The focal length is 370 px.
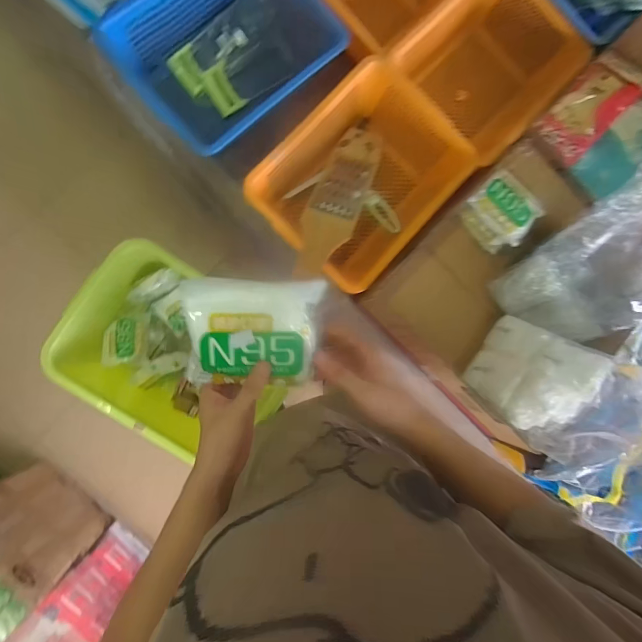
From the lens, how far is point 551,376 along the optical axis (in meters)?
0.652

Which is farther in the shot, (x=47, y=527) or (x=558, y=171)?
(x=47, y=527)

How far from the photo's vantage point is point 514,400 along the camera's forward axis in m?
0.673

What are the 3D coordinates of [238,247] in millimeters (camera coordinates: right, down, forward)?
(-288, -259, 1300)

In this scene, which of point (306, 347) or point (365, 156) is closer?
point (306, 347)

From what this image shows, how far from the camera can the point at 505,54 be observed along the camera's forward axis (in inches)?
31.47

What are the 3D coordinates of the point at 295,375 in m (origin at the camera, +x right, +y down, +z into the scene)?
(-0.028, 0.059, 0.406)

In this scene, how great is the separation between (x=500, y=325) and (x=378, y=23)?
0.700 m

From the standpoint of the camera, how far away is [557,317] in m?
0.756

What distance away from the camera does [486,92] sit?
84.3 centimetres

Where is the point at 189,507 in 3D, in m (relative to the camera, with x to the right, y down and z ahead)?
(-0.140, 0.199, 0.396)

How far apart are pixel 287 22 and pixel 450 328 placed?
0.695m

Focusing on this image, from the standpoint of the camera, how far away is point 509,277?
0.782 m

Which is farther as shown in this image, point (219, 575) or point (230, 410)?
point (230, 410)

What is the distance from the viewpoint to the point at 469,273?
2.680 ft

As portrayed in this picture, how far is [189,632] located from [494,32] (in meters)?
1.088

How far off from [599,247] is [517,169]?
222 mm

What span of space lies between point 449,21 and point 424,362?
0.684 m

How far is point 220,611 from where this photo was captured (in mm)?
257

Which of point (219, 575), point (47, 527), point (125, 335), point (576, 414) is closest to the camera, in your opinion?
point (219, 575)

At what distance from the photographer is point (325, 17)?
0.670 metres

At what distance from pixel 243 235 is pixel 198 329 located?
0.946 meters

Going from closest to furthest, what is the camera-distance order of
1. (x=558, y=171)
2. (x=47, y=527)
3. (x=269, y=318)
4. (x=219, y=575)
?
1. (x=219, y=575)
2. (x=269, y=318)
3. (x=558, y=171)
4. (x=47, y=527)
